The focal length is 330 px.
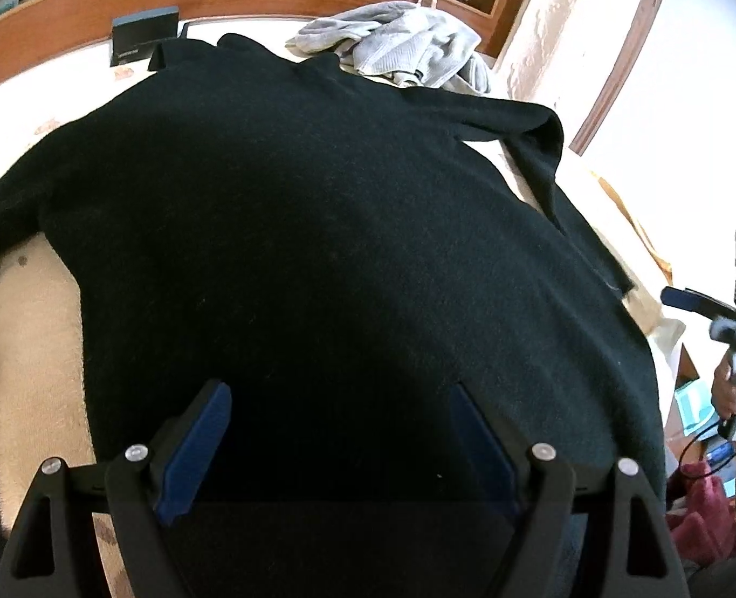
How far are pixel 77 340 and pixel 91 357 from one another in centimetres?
1.6

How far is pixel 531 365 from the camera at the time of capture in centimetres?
15.5

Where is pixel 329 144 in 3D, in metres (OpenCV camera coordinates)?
(-0.026, -0.109, 0.215)

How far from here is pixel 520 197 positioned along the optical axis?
0.276m

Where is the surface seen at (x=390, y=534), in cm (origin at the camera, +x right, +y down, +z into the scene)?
(1.0, 8.2, 9.4)

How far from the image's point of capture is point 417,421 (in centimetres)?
12.4

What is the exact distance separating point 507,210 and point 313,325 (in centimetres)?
17.8

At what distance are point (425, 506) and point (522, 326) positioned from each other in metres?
0.109

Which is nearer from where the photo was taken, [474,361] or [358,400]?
[358,400]

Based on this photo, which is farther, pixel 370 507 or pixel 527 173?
pixel 527 173

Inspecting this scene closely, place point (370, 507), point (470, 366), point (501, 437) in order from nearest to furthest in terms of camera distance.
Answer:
1. point (501, 437)
2. point (370, 507)
3. point (470, 366)

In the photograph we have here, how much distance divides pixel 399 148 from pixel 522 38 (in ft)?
2.411

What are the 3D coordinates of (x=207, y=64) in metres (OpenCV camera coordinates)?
(-0.165, -0.251, 0.255)

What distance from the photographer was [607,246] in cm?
28.4

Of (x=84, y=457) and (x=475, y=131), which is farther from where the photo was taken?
(x=475, y=131)

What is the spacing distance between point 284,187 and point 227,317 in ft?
0.290

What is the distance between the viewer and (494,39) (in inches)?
23.94

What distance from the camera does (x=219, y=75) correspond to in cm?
24.8

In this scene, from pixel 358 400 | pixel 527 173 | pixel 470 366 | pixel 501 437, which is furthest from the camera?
pixel 527 173

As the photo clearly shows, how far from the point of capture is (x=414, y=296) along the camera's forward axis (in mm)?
157

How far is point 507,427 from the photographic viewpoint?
3.17 inches

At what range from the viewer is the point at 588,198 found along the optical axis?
1.112 feet

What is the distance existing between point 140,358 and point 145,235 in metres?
0.066
